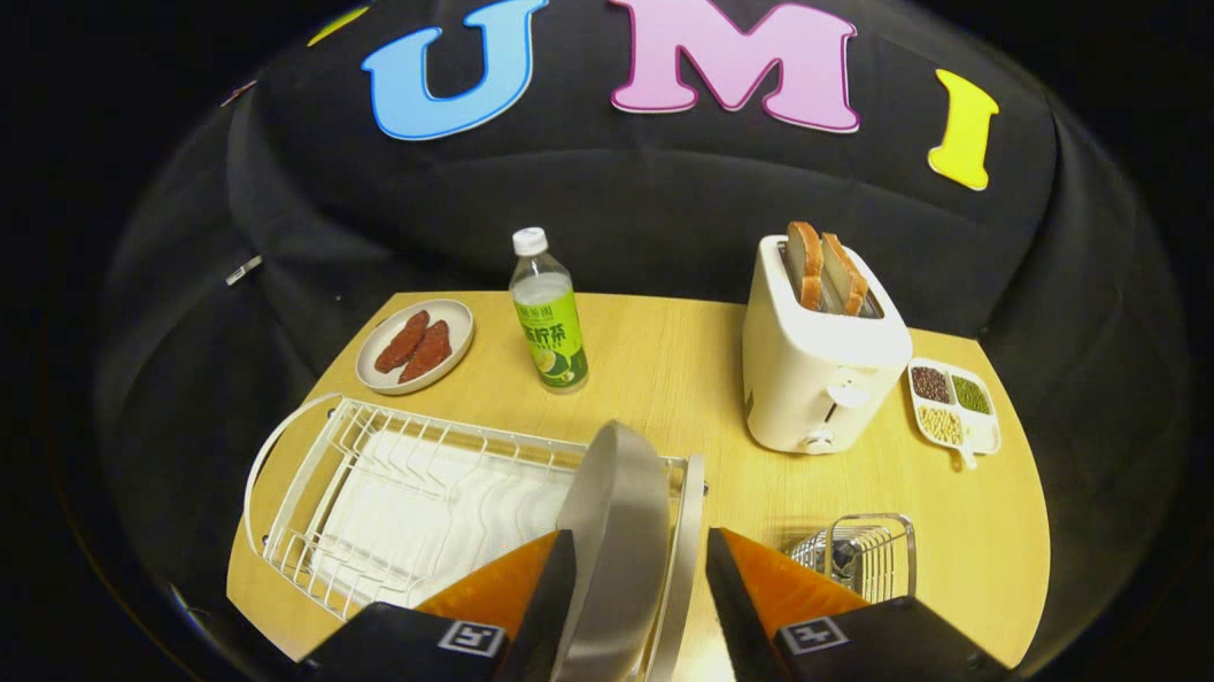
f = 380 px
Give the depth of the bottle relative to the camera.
32.4 cm from the camera.
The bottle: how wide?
That'd be about 5.5 cm.
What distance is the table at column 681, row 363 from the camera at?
Roughly 45.9 cm from the viewpoint.
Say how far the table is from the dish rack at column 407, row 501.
roughly 36.2 cm
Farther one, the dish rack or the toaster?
The more distant is the dish rack.
